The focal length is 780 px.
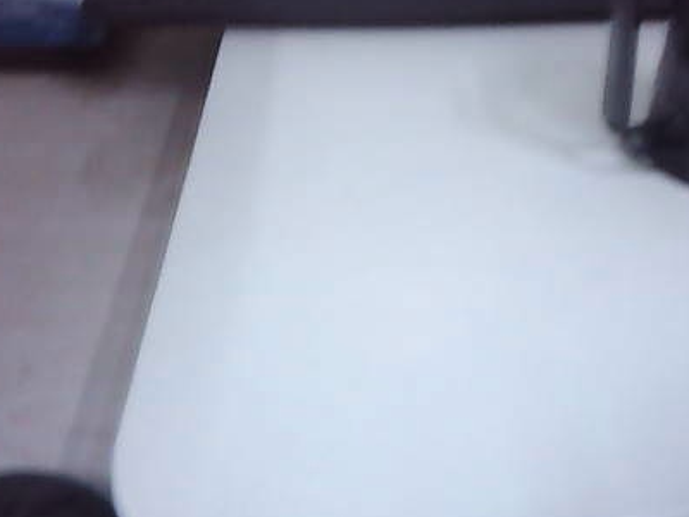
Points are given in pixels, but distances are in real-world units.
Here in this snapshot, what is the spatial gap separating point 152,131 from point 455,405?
11.44 inches

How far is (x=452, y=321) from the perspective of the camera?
251 millimetres

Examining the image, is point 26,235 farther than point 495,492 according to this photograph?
Yes

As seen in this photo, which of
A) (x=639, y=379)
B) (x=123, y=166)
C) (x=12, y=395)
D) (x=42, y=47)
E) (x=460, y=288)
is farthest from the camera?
(x=42, y=47)

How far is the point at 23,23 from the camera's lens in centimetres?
50.0

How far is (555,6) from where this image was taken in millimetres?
432

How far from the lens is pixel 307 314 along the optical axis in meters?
0.26

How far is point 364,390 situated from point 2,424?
14.1 centimetres

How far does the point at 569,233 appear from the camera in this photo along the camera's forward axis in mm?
287

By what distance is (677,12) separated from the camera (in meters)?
0.29

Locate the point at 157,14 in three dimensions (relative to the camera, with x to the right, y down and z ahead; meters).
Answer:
(-0.094, -0.124, 0.425)

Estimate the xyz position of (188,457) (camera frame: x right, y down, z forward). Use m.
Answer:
(-0.042, 0.053, 0.213)

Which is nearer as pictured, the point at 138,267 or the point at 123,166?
the point at 138,267

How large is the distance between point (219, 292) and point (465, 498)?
0.11 metres

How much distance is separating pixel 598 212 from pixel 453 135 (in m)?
0.08

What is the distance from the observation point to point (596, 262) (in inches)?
10.71

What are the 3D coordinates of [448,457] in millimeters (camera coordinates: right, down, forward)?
(28, 54, 208)

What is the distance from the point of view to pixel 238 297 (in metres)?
0.27

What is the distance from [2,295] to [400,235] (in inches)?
6.86

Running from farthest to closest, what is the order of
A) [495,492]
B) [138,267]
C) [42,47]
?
1. [42,47]
2. [138,267]
3. [495,492]

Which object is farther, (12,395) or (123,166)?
(123,166)

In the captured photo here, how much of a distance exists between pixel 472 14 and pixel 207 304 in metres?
0.26

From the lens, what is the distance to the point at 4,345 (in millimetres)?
322
